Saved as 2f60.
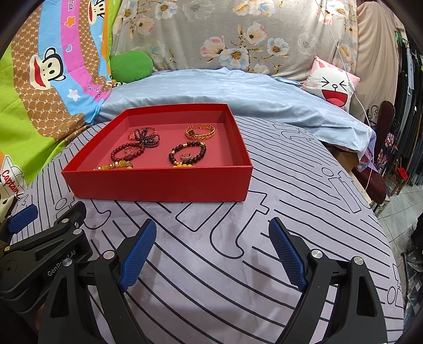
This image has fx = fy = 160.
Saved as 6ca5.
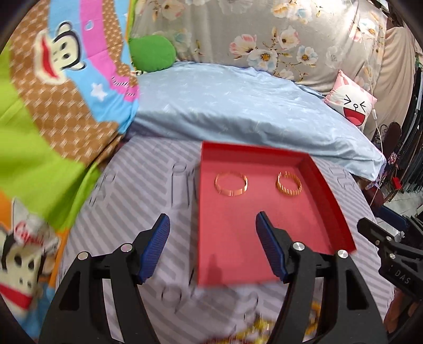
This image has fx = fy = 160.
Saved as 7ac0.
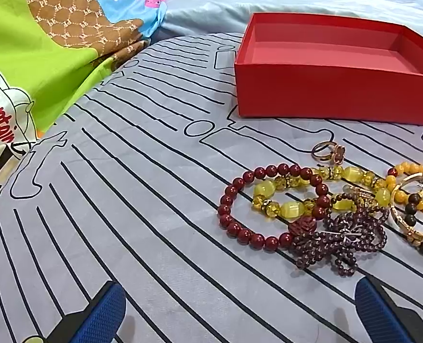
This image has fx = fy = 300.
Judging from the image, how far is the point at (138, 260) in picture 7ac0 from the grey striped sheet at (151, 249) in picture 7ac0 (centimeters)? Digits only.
1.0
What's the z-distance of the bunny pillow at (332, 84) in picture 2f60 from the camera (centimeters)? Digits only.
72.4
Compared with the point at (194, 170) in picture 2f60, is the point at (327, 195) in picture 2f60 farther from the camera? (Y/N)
Y
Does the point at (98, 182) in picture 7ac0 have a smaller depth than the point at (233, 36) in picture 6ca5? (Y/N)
Y
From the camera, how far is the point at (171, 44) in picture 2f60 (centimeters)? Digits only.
86.9
